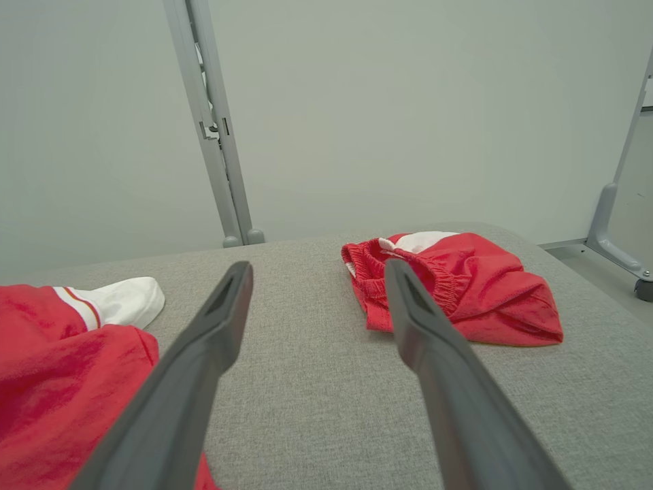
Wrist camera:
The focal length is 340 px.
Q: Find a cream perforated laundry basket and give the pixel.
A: I don't see the cream perforated laundry basket anywhere in the frame.
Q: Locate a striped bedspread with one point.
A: This image doesn't seem to have a striped bedspread in it.
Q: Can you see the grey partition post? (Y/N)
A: Y
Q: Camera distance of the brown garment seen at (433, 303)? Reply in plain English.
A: I don't see any brown garment in this image.
